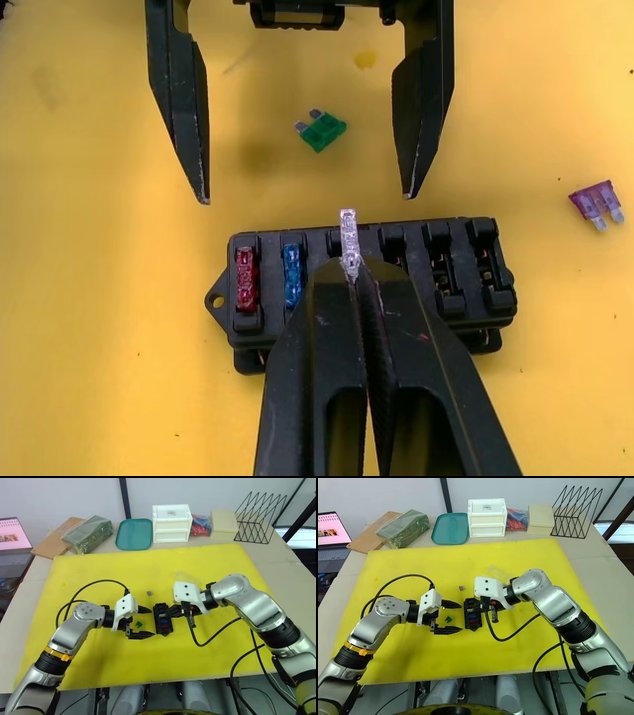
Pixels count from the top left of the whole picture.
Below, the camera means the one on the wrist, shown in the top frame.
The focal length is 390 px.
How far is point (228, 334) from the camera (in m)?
0.119
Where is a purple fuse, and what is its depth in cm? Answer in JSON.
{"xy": [597, 205], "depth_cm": 16.3}
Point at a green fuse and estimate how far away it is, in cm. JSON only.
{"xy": [322, 130], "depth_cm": 17.5}
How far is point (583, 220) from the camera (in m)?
0.166
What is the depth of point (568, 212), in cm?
16.8
